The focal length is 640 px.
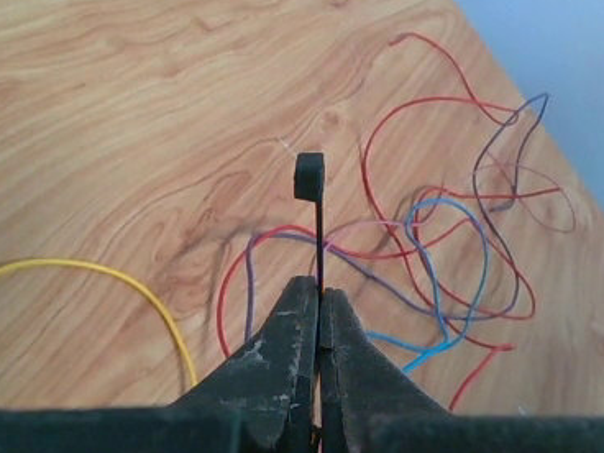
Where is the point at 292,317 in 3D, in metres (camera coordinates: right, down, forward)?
(-0.002, 0.017, 0.118)

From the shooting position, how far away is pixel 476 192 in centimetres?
41.7

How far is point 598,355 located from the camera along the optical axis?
443mm

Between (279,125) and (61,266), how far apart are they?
0.137m

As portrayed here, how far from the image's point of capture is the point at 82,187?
0.221 m

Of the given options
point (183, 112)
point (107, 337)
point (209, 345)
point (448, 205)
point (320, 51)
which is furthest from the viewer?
point (448, 205)

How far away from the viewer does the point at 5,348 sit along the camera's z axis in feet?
0.600

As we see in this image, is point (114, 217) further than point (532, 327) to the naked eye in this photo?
No

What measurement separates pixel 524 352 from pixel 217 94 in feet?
0.765

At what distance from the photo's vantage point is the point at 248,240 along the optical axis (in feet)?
0.864

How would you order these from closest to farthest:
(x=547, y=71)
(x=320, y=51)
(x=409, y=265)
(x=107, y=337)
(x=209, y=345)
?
(x=107, y=337), (x=209, y=345), (x=409, y=265), (x=320, y=51), (x=547, y=71)

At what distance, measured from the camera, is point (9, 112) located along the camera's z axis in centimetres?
21.3

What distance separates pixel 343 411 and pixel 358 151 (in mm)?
276

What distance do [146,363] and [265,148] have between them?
0.121m

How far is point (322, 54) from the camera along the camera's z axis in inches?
14.15

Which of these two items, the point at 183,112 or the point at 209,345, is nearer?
the point at 209,345

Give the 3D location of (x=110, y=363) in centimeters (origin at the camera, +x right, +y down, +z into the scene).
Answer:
(-6.0, 4.3, 20.2)

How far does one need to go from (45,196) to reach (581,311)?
0.381m

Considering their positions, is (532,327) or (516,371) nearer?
(516,371)

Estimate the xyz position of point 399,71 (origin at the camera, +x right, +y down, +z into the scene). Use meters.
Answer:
(0.064, -0.101, 0.414)

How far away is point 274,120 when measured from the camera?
30.7cm

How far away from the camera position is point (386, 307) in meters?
0.305

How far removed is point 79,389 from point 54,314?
0.024 m
